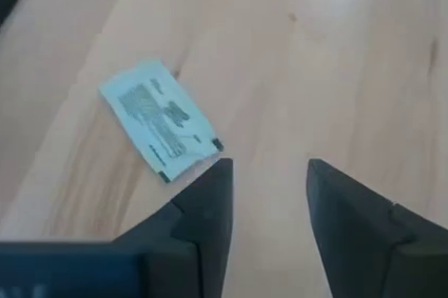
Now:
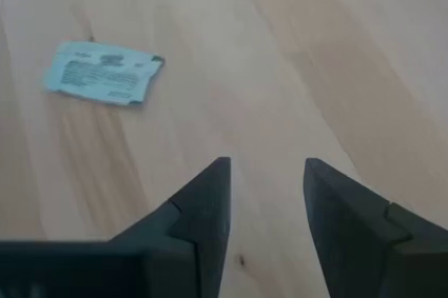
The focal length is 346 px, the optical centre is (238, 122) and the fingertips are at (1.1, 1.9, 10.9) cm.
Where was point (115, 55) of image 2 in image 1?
[183, 110]
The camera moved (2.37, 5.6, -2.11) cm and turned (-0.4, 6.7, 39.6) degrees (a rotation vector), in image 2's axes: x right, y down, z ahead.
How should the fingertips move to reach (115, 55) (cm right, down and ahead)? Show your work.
Same point in image 1: (183, 110)
Lens distortion: small
With the camera's turn undone = (183, 110) rotated by (0.4, -6.7, -39.6) degrees = (148, 160)
Shift in y = 160 - 55 = 105 px
Pixels from centre = 160 - 122 = 38 px
Depth = (focal length × move down - pixels from centre × move ahead) / shift = (346 × 5.6 - 38 × (-2.11)) / 105 = (1937.6 - (-80.18)) / 105 = 2017.78 / 105 = 19.2 cm
Right of the camera = (x - centre x) × depth / focal length = (115 - 238) × 19.2 / 346 = -6.8 cm
Down from the camera = (y - centre y) × depth / focal length = (55 - 122) × 19.2 / 346 = -3.7 cm
Offset = (right, down, depth) - fingertips = (-6.8, -3.7, 19.2) - (1.1, 1.9, 10.9) = (-7.9, -5.6, 8.3) cm
Between the fingers? no
